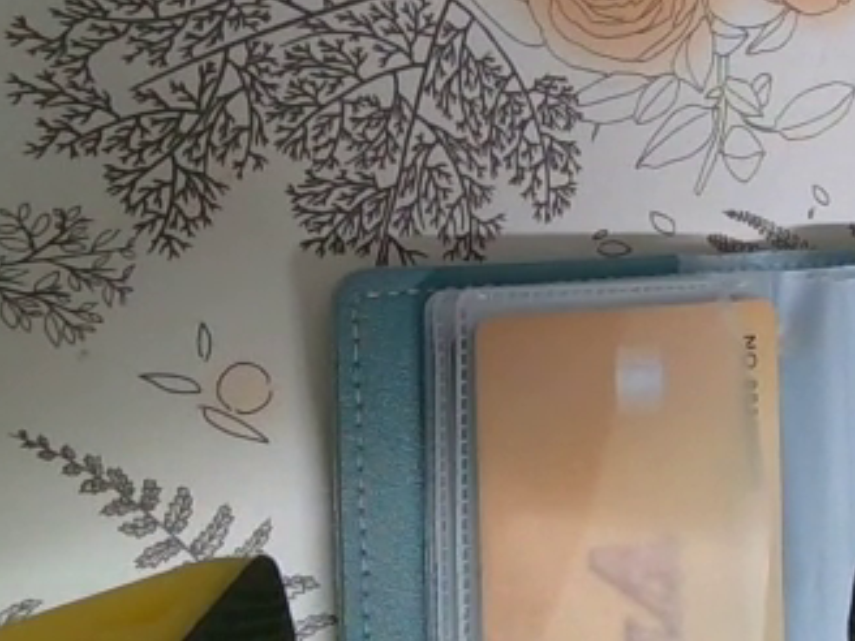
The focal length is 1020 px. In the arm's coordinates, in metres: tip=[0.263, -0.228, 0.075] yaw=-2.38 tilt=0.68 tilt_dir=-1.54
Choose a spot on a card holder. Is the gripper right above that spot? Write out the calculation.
Card holder: at (389, 543)
Going straight down, the gripper lands at: (383, 494)
Gap right in the image ≈ 0.000 m
Gap up in the image ≈ -0.007 m
Image right, in the arm's axes = (cos(yaw), sin(yaw)) = (cos(-2.38), sin(-2.38)) = (-0.724, -0.690)
Image up, in the arm's axes = (-sin(yaw), cos(yaw)) = (0.690, -0.724)
Move = gap right · image right + gap up · image up = 0.000 · (-0.724, -0.690) + (-0.007) · (0.690, -0.724) = (-0.005, 0.005) m
New position = tip + move = (0.263, -0.228) + (-0.005, 0.005) = (0.258, -0.223) m
Distance to move = √((-0.005)² + 0.005²) = 0.007 m
Lined up (within 0.02 m)? 0.007 < 0.02, so yes
